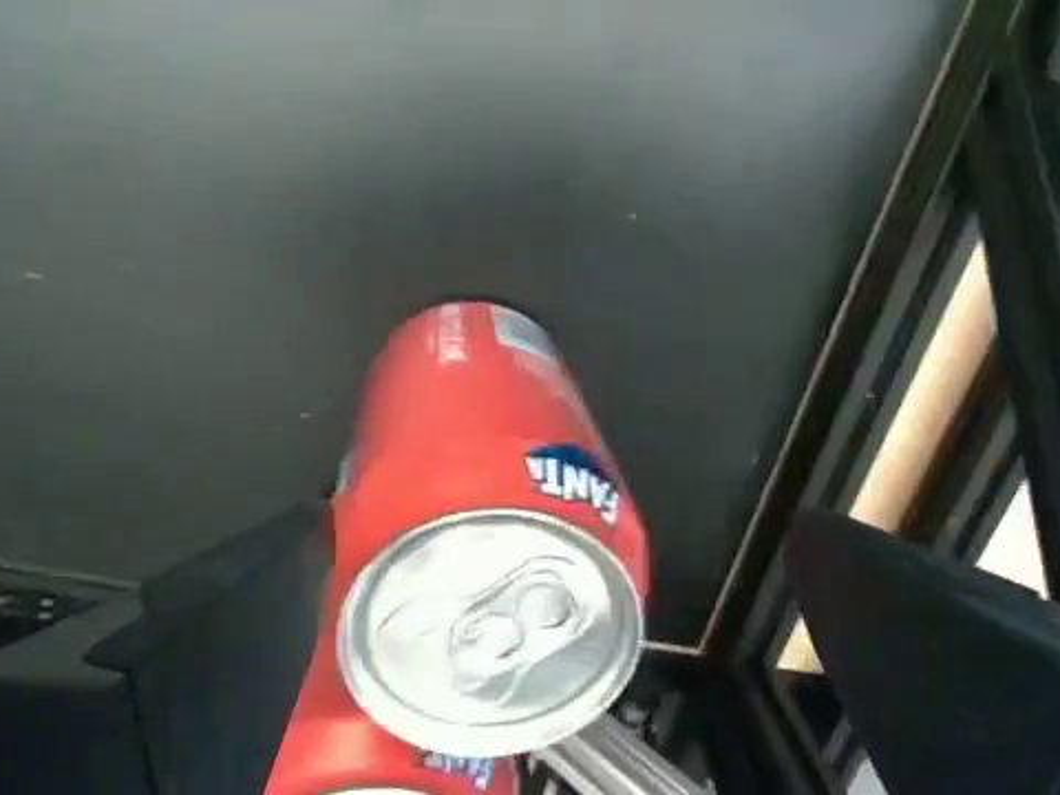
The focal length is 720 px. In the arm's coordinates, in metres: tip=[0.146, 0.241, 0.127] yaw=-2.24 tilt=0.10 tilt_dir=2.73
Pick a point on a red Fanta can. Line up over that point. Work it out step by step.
Red Fanta can: pixel (478, 573)
Going straight down, the gripper lands at: (518, 271)
Error right in the image ~ -0.014 m
Error up in the image ~ -0.021 m
Image right, in the arm's axes = (cos(yaw), sin(yaw)) = (cos(-2.24), sin(-2.24)) = (-0.620, -0.784)
Image up, in the arm's axes = (-sin(yaw), cos(yaw)) = (0.784, -0.620)
Move = error right * image right + error up * image up = -0.014 * (-0.620, -0.784) + (-0.021) * (0.784, -0.620) = (-0.008, 0.024) m
Target = tip + move = (0.146, 0.241) + (-0.008, 0.024) = (0.138, 0.265) m
Distance to move = sqrt((-0.008)**2 + 0.024**2) = 0.025 m
Lined up before moving (within 0.02 m)? 0.025 >= 0.02, so no
